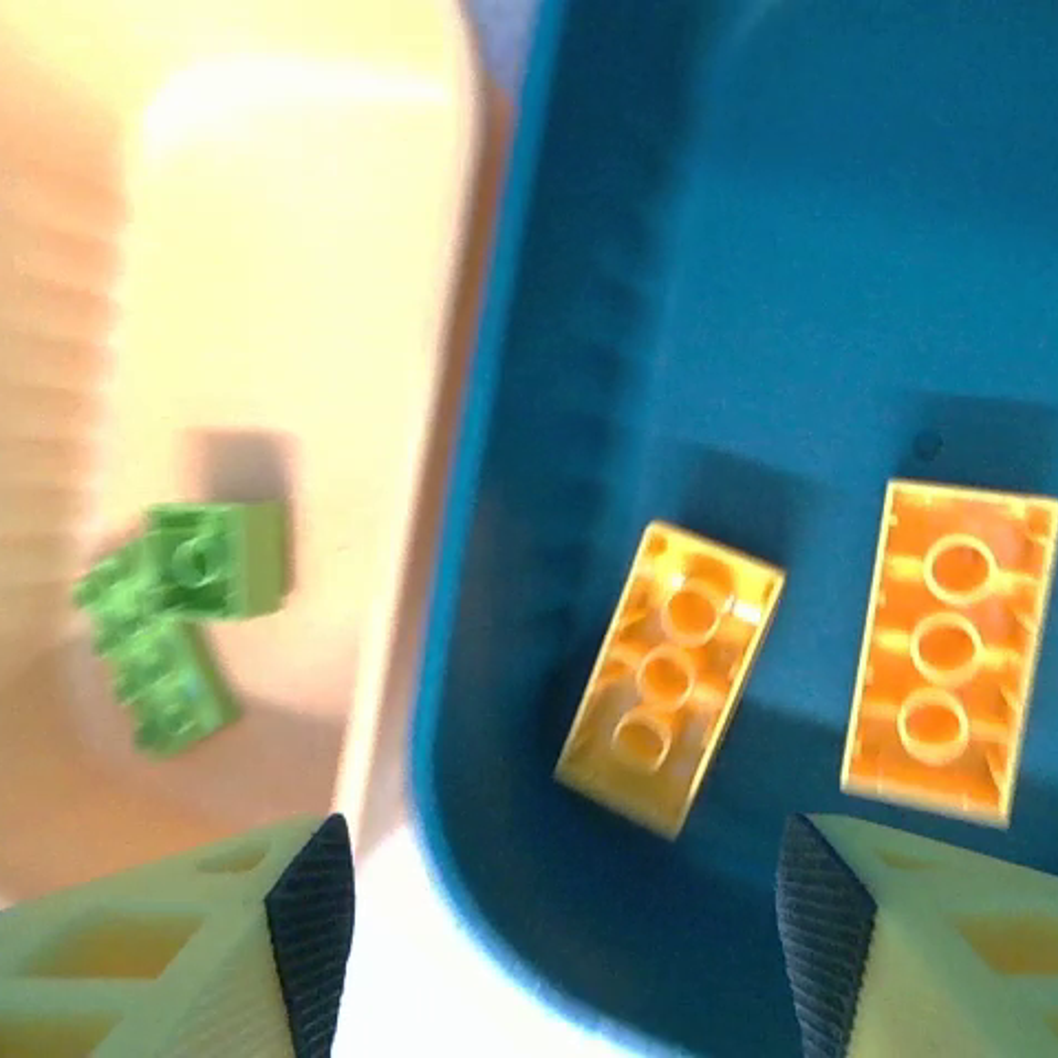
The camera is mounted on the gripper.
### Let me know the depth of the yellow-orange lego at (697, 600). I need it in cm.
19.1 cm

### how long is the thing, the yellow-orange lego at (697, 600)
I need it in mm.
66 mm

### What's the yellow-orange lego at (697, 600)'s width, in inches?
1.2 in

